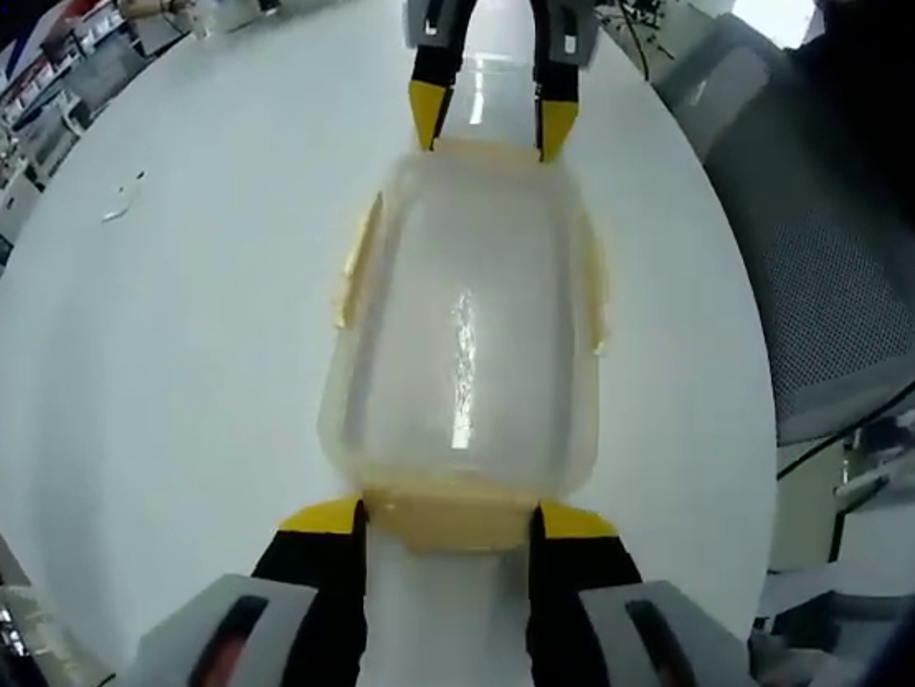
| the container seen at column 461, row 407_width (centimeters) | 13.6 |
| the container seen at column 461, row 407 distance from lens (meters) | 0.150 |
